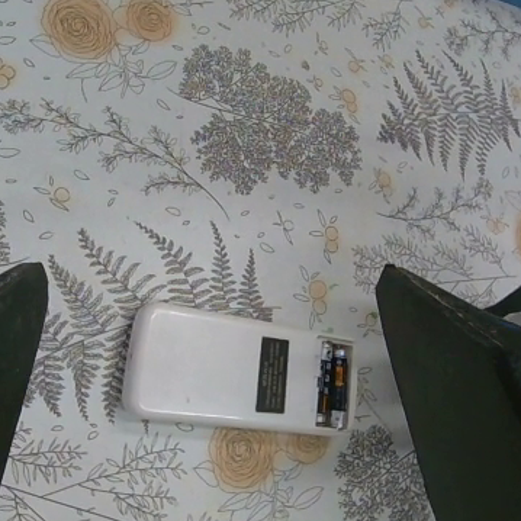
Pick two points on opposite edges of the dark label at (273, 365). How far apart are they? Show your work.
Real size ≈ 3.6 cm
Opposite edges: (270, 413), (275, 339)
Size in the image = √((275 − 270)² + (413 − 339)²) = 74 px
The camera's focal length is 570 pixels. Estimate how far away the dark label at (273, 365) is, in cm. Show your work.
Distance = focal length × real size ÷ size in the image = 570 × 3.6 ÷ 74 = 27.7 cm
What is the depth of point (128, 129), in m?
0.299
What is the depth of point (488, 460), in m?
0.091
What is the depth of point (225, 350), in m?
0.280
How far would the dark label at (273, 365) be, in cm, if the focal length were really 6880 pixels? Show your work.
Distance = focal length × real size ÷ size in the image = 6880 × 3.6 ÷ 74 = 334.7 cm
